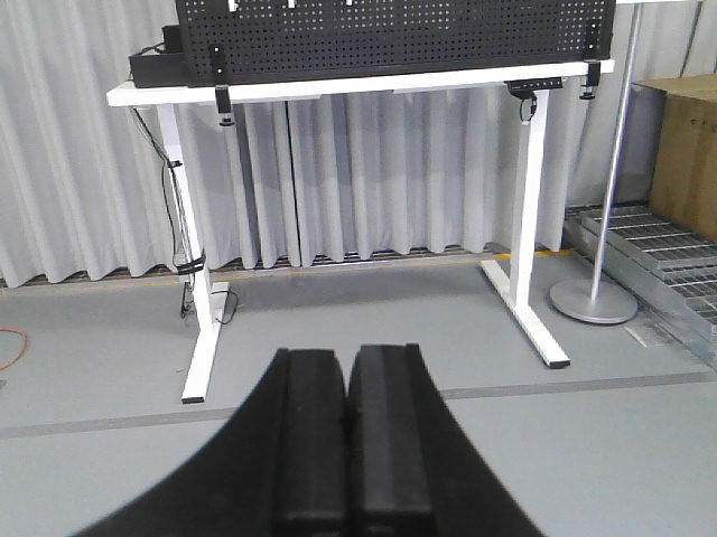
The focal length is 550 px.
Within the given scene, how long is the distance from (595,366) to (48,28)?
2.03 meters

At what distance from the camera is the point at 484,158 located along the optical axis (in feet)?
6.93

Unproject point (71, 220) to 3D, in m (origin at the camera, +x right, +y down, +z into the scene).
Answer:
(-1.040, -0.092, 2.097)

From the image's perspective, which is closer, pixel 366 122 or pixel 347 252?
pixel 366 122

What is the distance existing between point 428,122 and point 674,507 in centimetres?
140.6

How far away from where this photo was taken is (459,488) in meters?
0.08

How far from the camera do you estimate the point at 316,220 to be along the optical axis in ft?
7.13

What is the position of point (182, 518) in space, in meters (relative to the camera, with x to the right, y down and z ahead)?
(-0.020, 0.034, 0.069)

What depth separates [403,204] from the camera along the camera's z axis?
217.3 cm

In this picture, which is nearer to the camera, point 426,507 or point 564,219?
point 426,507

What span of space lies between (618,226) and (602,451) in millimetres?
981

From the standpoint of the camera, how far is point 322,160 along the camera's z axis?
80.85 inches

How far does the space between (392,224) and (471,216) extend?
0.32 metres

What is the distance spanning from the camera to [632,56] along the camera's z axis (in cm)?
155.1

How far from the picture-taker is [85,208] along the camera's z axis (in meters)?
2.09

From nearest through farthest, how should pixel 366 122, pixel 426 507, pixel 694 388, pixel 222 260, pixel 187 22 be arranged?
pixel 426 507
pixel 187 22
pixel 694 388
pixel 366 122
pixel 222 260

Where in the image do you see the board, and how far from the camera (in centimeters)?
(392, 39), 125.5 centimeters

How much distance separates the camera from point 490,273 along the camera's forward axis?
2115 mm
